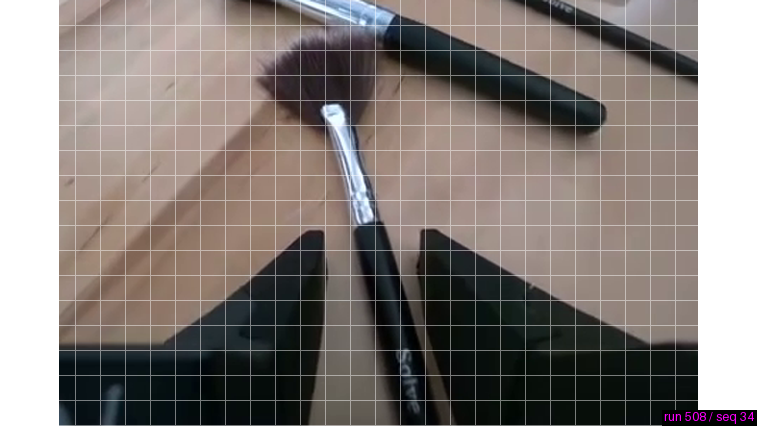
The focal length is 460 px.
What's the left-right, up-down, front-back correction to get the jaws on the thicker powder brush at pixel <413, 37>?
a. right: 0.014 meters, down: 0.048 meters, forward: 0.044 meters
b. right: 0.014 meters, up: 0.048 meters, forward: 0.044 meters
b
